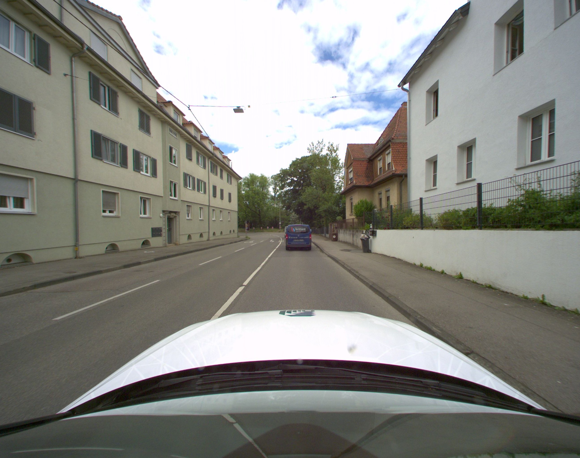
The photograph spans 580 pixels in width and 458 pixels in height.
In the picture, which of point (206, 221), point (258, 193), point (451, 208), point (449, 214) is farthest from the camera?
point (258, 193)

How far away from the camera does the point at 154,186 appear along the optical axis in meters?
16.2

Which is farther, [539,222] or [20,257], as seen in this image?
[20,257]

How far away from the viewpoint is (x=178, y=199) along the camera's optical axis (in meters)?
19.2

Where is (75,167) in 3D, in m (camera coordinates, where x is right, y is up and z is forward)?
(-10.37, 2.83, 10.30)

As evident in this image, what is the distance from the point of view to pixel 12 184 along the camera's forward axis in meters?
8.22

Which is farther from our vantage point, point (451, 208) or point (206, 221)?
point (206, 221)

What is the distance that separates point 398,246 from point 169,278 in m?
8.91

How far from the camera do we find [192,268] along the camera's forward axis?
28.4 feet

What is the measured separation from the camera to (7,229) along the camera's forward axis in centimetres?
796

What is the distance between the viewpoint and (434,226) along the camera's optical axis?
25.2 feet

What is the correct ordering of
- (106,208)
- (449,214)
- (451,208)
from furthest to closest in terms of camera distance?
1. (106,208)
2. (451,208)
3. (449,214)

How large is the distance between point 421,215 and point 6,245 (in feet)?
53.2

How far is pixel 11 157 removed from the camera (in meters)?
8.02

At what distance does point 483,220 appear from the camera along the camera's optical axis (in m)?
6.13

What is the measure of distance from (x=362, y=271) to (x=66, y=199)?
13269 mm

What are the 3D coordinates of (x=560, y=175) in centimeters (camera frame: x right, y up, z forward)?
(583, 112, 474)

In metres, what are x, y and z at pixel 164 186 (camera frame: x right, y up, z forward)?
(-10.31, 3.20, 17.26)

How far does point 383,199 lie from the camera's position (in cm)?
1769

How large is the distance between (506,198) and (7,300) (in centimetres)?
1250

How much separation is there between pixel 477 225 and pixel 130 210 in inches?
695

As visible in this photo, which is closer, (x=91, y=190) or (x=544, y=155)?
(x=544, y=155)

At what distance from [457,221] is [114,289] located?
10046 mm
